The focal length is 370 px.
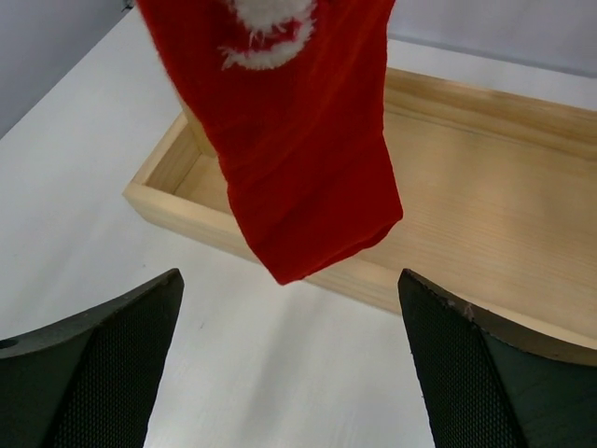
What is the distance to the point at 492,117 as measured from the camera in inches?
14.51

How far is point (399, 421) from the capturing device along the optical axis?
0.270 m

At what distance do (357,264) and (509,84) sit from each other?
32.6cm

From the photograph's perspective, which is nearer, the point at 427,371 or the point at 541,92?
the point at 427,371

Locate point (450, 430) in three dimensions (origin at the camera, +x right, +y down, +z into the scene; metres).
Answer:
(0.043, 0.058, 0.103)

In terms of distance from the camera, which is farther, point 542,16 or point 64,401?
point 542,16

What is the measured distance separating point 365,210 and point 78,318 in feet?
0.398

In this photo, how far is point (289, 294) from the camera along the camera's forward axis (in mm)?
323

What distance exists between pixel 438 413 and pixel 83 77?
1.869ft

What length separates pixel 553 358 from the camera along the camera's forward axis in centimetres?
6.5

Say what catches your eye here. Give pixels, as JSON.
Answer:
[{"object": "red sock", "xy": [289, 140]}]

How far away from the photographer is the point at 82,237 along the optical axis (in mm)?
367

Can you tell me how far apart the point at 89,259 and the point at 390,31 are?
1.558ft

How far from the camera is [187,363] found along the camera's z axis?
30.0 cm

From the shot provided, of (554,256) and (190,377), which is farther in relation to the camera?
(554,256)

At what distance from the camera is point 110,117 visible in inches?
17.68

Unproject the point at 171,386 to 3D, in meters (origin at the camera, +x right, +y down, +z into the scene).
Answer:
(-0.103, 0.129, 0.292)

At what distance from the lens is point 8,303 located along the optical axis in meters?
0.337
